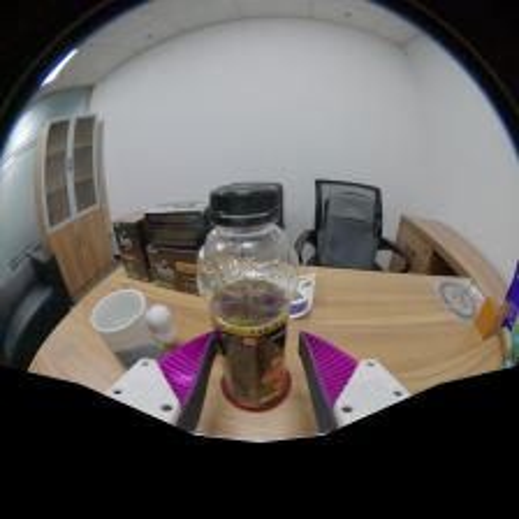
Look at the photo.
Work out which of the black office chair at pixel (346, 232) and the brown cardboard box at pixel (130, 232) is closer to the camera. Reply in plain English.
The brown cardboard box is in front.
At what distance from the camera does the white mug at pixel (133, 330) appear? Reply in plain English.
About 19.2 cm.
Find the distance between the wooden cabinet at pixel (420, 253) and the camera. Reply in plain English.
Depth: 82.4 cm.
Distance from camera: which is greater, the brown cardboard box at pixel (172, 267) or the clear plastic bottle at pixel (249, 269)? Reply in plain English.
The brown cardboard box, I'd say.
